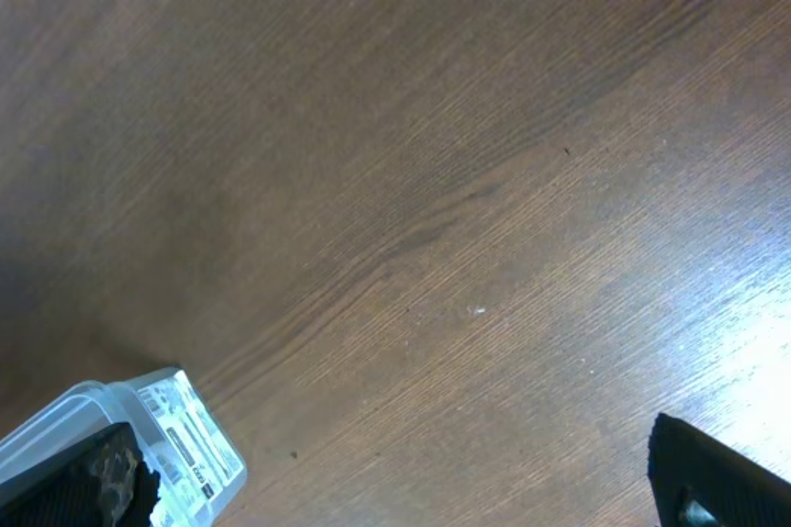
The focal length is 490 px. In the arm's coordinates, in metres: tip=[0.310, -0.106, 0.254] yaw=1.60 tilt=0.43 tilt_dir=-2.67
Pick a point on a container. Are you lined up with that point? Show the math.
Container: at (153, 402)
Where the gripper would land: (448, 304)
Error right in the image ~ -0.198 m
Error up in the image ~ -0.068 m
Image right, in the arm's axes = (cos(yaw), sin(yaw)) = (cos(1.60), sin(1.60)) = (-0.029, 1.000)
Image up, in the arm's axes = (-sin(yaw), cos(yaw)) = (-1.000, -0.029)
Move = error right * image right + error up * image up = -0.198 * (-0.029, 1.000) + (-0.068) * (-1.000, -0.029) = (0.074, -0.196) m
New position = tip + move = (0.310, -0.106) + (0.074, -0.196) = (0.384, -0.302) m
Length of the move = sqrt(0.074**2 + (-0.196)**2) = 0.210 m
Lined up (within 0.02 m)? 0.210 >= 0.02, so no
